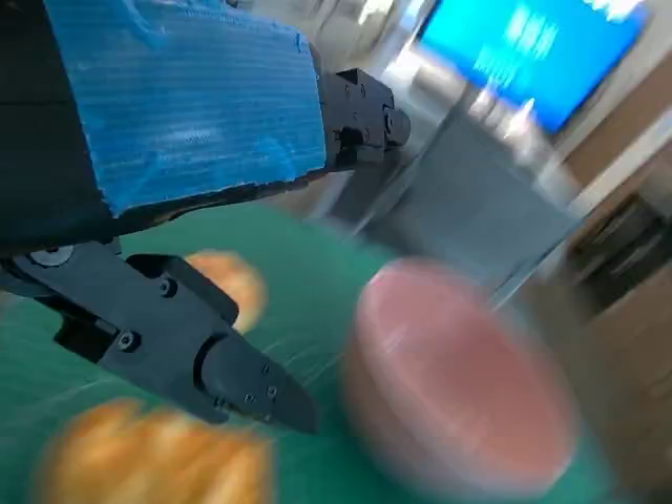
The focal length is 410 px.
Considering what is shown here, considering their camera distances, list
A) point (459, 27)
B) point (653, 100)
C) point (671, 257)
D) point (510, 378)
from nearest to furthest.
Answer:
point (510, 378) < point (459, 27) < point (671, 257) < point (653, 100)

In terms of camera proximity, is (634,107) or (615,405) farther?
(634,107)

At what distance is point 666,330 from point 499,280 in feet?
5.539

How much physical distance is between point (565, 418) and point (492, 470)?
0.127 meters

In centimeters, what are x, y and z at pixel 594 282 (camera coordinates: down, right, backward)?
(19.5, 179.4, -281.4)

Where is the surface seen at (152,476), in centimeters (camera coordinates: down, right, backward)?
(11.5, -9.4, -21.1)

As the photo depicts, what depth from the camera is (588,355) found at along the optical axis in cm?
220.2

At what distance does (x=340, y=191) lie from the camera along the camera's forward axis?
5.573 feet

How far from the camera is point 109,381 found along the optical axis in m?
0.270

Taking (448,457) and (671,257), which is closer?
(448,457)

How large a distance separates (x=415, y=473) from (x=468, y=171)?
954 mm

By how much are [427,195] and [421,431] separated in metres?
0.985

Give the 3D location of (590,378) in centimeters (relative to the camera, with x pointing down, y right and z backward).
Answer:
(62.3, 128.8, -205.1)

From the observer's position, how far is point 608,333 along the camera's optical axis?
2520 millimetres

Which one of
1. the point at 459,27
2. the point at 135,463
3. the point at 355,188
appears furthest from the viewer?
the point at 355,188

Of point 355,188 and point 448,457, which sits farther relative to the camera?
point 355,188

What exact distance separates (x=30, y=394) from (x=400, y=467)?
249 millimetres

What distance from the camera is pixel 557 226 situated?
1120 millimetres

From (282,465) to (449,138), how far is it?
3.184ft

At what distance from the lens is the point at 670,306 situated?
2298mm

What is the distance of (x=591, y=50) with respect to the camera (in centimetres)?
116.8

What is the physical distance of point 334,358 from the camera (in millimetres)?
380

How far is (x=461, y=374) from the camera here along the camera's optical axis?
408mm
